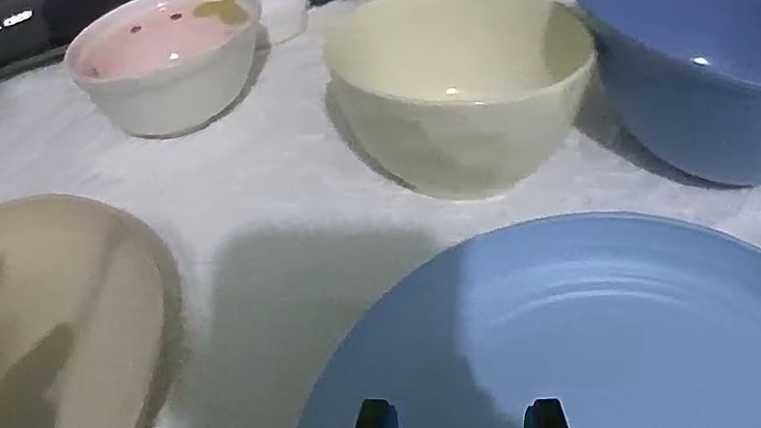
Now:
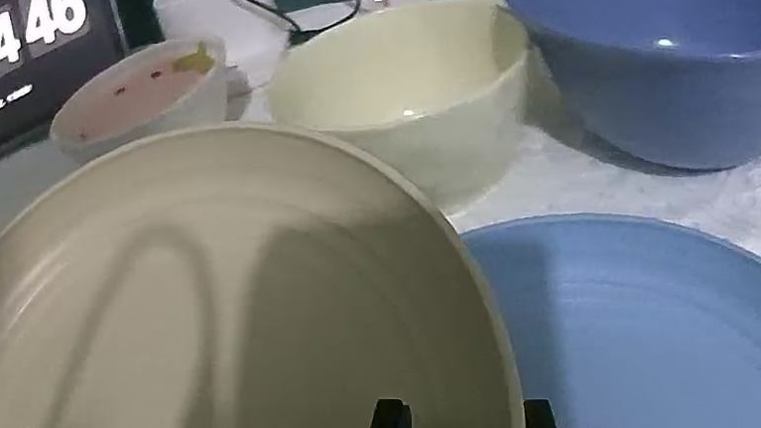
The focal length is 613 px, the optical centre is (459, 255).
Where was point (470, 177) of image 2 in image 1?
[520, 165]
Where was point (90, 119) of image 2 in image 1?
[104, 55]
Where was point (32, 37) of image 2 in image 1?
out of view
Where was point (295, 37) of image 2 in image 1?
out of view
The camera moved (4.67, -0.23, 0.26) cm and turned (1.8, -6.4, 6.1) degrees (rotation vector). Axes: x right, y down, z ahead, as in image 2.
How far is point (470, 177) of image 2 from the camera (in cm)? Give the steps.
Match in image 1: (520, 165)
Lens distortion: small
Without the rotation = (520, 165) rotated by (-1.8, 6.4, -6.1) degrees = (581, 174)
Shift in x = 581 - 470 = 111 px
Pixels from centre = 581 - 459 = 122 px
Depth = (focal length * move right - pixels from centre * move ahead) / shift = (613 * 4.67 - 122 * 0.26) / 111 = (2862.71 - 31.72) / 111 = 2830.99 / 111 = 25.5 cm
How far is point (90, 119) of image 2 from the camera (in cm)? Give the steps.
Match in image 1: (104, 55)
Lens distortion: too large to triangulate
Depth by eye ≈ 34.1 cm
